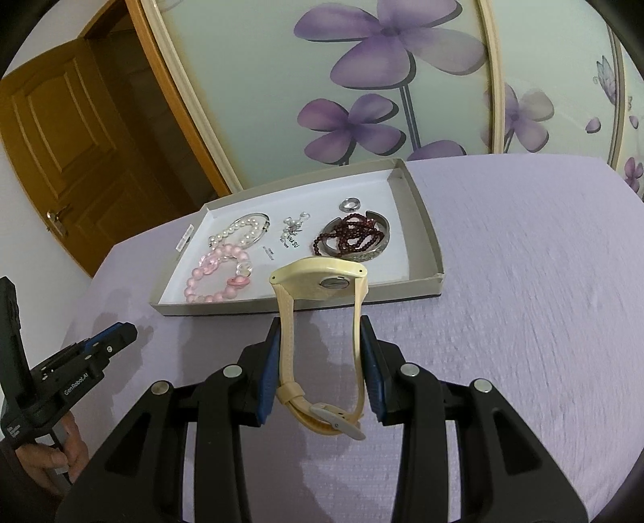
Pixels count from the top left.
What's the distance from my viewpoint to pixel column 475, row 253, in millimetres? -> 190 millimetres.
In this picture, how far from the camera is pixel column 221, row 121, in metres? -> 0.572 metres.
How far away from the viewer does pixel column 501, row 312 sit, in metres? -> 0.148 metres.
